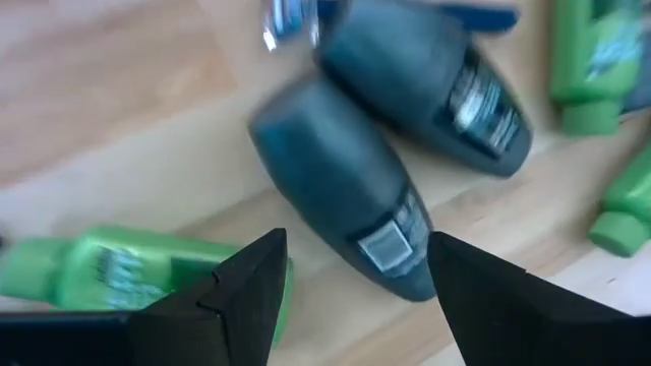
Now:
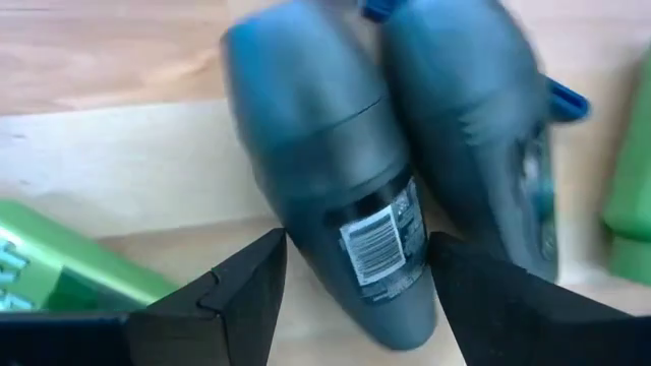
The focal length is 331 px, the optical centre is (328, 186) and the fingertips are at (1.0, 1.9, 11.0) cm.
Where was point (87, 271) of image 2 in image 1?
[189, 255]
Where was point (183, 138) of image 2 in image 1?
[205, 137]
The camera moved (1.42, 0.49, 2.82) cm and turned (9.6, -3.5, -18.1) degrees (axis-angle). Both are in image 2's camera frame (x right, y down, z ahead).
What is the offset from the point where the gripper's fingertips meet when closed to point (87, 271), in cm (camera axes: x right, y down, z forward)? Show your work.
Same point in image 1: (189, 255)
Lens distortion: small
Corrected for the turn = (189, 255) rotated by (-9.6, 3.5, 18.1) degrees = (184, 267)
Shift in x = 184 − 87 = 97 px
Pixels from centre = 184 − 328 = -144 px
Depth = (focal length × move right − pixels from centre × move ahead) ÷ shift = (331 × 1.42 − (-144) × 2.82) ÷ 97 = (470.02 − (-406.08)) ÷ 97 = 876.1 ÷ 97 = 9.0 cm
Right of the camera = (x − centre x) × depth ÷ focal length = (87 − 328) × 9.0 ÷ 331 = -6.6 cm
Down from the camera = (y − centre y) × depth ÷ focal length = (271 − 186) × 9.0 ÷ 331 = 2.3 cm
Offset = (right, down, depth) − fingertips = (-6.6, 2.3, 9.0) − (1.0, 1.9, 11.0) = (-7.6, 0.4, -2.0) cm
Between the fingers? no
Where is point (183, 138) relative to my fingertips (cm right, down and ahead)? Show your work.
Same point in image 1: (205, 137)
Lens distortion: small
Corrected for the turn = (205, 137) rotated by (-9.6, 3.5, 18.1) degrees = (241, 161)
Shift in x = 241 − 183 = 58 px
Pixels from centre = 241 − 328 = -87 px
Depth = (focal length × move right − pixels from centre × move ahead) ÷ shift = (331 × 1.42 − (-87) × 2.82) ÷ 58 = (470.02 − (-245.34)) ÷ 58 = 715.36 ÷ 58 = 12.3 cm
Right of the camera = (x − centre x) × depth ÷ focal length = (183 − 328) × 12.3 ÷ 331 = -5.4 cm
Down from the camera = (y − centre y) × depth ÷ focal length = (138 − 186) × 12.3 ÷ 331 = -1.8 cm
Offset = (right, down, depth) − fingertips = (-5.4, -1.8, 12.3) − (1.0, 1.9, 11.0) = (-6.4, -3.7, 1.3) cm
Between the fingers? no
